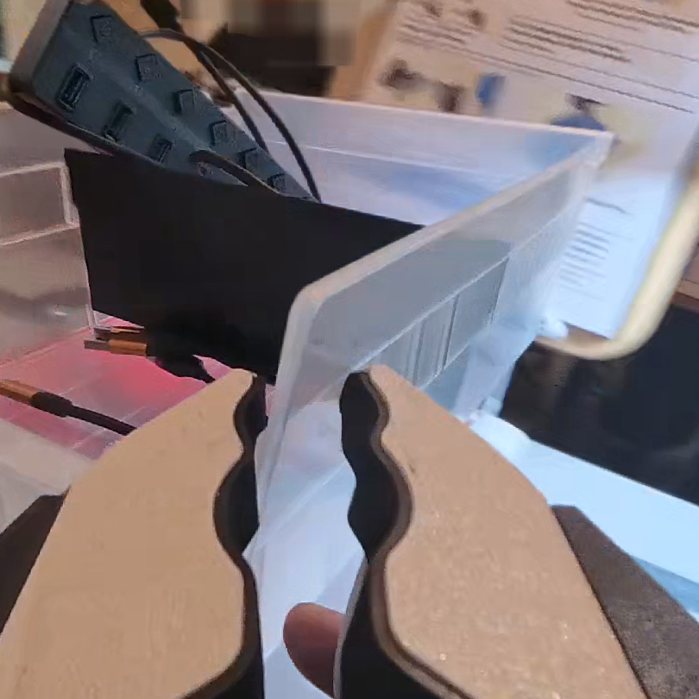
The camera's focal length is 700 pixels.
Q1. What's the depth to the gold plug at x=17, y=389, in centimetres?
A1. 25.6

Q2. Please estimate how far the surface at x=270, y=248 lies from the surface at x=53, y=311. (Unit: centimetres)
A2. 11.5

Q3. Depth reading at the surface at x=554, y=210, in centimetres?
A3. 27.2

Q4. How far does the hub at x=147, y=106 lie from the point of view of this shot, in centimetres?
A4. 29.2

